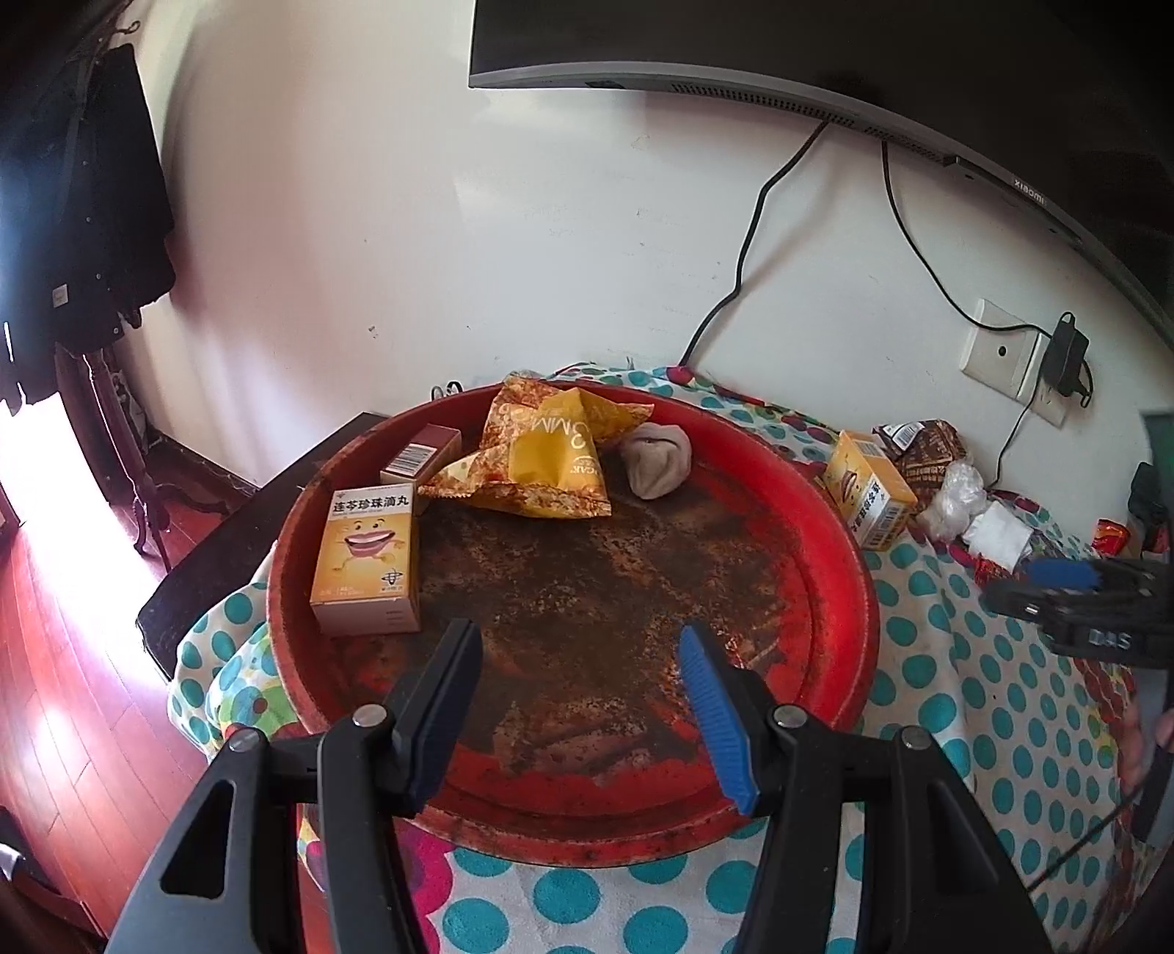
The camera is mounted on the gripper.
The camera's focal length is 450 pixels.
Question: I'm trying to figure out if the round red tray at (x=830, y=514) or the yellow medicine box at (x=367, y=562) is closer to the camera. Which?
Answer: the yellow medicine box

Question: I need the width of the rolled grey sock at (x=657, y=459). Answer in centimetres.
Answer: 4.9 centimetres

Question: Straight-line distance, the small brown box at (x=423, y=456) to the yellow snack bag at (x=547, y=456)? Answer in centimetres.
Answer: 8.4 centimetres

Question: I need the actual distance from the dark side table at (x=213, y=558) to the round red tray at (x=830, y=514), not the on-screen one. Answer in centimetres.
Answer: 61.4 centimetres

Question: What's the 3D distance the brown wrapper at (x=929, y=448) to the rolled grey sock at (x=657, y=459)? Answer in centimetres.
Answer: 28.4 centimetres

